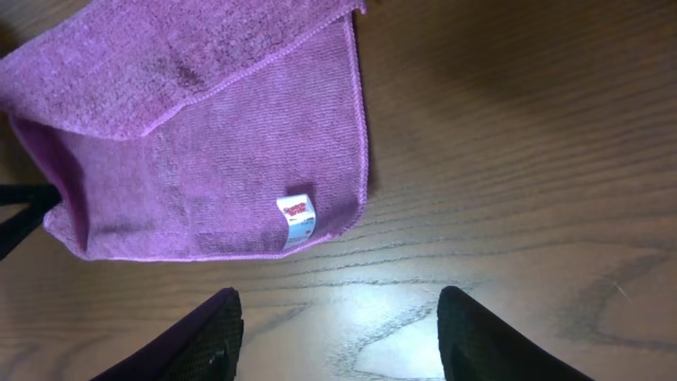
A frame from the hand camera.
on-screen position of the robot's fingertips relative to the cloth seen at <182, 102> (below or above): below
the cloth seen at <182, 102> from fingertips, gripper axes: left: 10.7 cm / up: 2.7 cm / forward: 16.8 cm
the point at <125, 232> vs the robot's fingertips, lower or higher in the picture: higher
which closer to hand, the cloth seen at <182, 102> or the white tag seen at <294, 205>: the white tag
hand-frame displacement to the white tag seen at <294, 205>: left: 2.7 cm / down: 3.2 cm / forward: 12.7 cm
